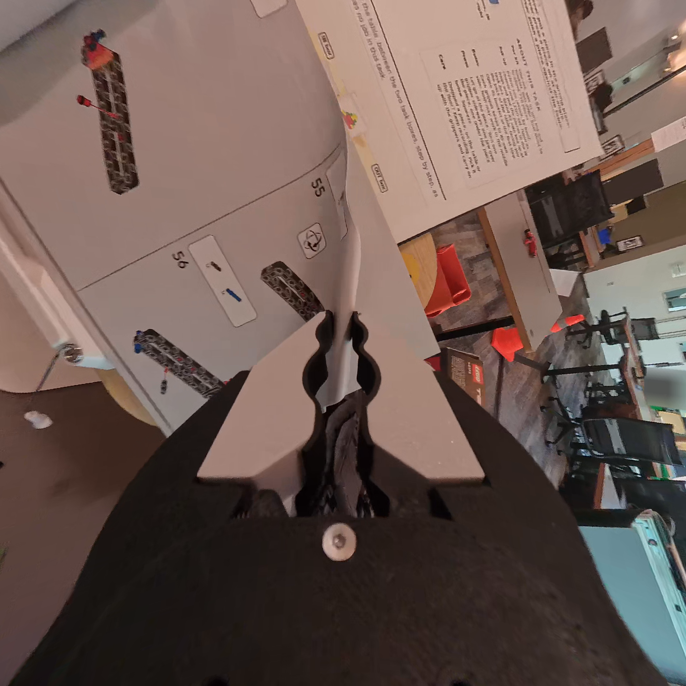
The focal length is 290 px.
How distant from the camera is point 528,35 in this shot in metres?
0.206

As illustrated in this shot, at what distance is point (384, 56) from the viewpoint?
164mm

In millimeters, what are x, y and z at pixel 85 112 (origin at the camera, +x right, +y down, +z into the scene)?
(-138, -124, 154)

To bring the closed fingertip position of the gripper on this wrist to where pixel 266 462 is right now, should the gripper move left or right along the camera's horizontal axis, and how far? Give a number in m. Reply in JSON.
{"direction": "left", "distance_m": 0.018}

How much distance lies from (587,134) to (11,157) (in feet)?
1.303

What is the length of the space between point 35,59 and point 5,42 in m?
0.012

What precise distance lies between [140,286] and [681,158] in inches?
311.86

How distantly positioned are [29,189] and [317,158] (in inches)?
6.31

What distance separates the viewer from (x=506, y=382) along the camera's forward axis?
2854mm

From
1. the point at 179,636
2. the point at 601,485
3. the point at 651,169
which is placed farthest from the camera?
the point at 651,169

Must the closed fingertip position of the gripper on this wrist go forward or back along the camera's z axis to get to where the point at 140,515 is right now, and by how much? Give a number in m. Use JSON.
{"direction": "back", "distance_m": 0.096}

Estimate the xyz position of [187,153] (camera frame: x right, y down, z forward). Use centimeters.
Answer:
(-8.6, -10.4, 15.8)

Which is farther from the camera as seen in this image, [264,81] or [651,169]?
[651,169]

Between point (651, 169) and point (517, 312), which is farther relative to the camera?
point (651, 169)

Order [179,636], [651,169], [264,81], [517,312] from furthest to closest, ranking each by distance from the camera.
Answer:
[651,169] → [517,312] → [264,81] → [179,636]

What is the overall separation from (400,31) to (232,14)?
92 mm

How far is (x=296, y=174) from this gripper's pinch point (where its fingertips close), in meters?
0.085

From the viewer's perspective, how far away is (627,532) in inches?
12.52

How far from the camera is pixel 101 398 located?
30.8 cm

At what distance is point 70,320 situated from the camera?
16.9 centimetres

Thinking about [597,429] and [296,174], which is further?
[597,429]

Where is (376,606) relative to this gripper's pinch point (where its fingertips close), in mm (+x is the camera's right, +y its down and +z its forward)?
(4, 54, -110)

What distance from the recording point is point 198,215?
164 mm

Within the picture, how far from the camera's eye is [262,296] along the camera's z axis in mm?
175

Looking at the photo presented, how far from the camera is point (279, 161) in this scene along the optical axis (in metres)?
0.160

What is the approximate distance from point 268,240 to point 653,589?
54.2 centimetres

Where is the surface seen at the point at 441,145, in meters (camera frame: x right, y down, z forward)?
(0.061, -0.121, 0.177)
